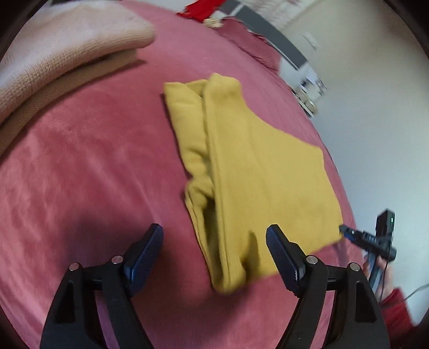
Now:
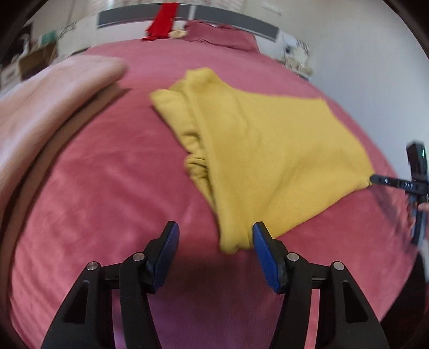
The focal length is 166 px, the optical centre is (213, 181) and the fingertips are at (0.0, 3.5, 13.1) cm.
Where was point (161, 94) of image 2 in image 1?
[178, 88]
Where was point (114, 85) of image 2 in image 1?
[132, 52]
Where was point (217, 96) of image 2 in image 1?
[234, 115]
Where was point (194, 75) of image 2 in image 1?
[219, 81]
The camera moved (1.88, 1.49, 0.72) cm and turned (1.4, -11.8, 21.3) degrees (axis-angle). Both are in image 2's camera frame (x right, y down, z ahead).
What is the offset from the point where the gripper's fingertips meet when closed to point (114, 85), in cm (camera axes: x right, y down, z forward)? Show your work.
Same point in image 1: (132, 52)
Lens distortion: too large to triangulate
Depth ≈ 19.9 cm
Right of the camera ≈ -16.0 cm
Down from the camera ≈ -15.4 cm
Offset = (right, down, depth) - fingertips = (-16.0, -15.4, 19.9) - (0.0, 3.5, 13.1) = (-16.0, -18.9, 6.8) cm
Is that point where the fingertips would close? no
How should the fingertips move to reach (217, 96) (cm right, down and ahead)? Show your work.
Same point in image 1: (234, 115)
Lens distortion: too large to triangulate
Depth ≈ 19.7 cm
Right of the camera ≈ 0.5 cm
Down from the camera ≈ -11.0 cm
Offset = (right, down, depth) - fingertips = (0.5, -11.0, 19.7) - (0.0, 3.5, 13.1) = (0.5, -14.5, 6.6) cm
Is that point where the fingertips would close? no
